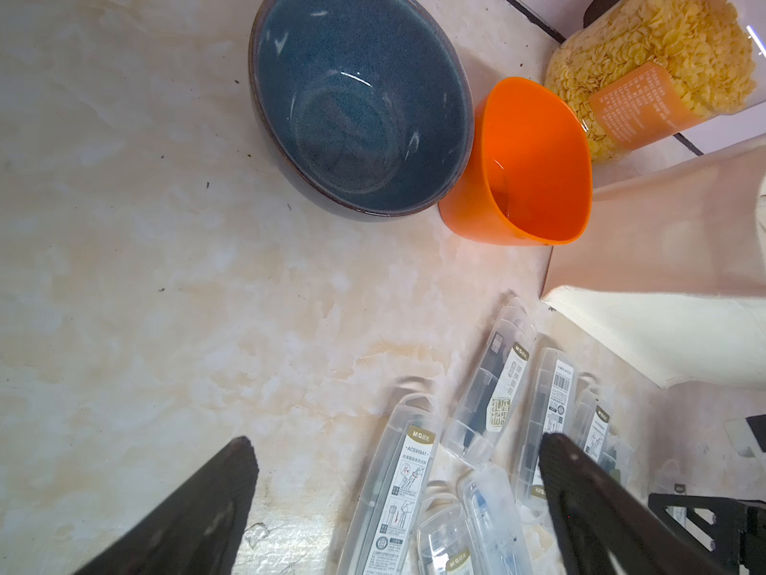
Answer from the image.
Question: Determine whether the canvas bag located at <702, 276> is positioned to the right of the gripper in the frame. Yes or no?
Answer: yes

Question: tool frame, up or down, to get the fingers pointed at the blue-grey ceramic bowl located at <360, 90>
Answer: up

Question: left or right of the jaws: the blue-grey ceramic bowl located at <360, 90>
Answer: left

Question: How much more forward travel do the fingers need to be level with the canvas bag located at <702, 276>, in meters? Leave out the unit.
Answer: 0.14

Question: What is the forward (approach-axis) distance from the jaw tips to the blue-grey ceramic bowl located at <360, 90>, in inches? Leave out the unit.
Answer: 8

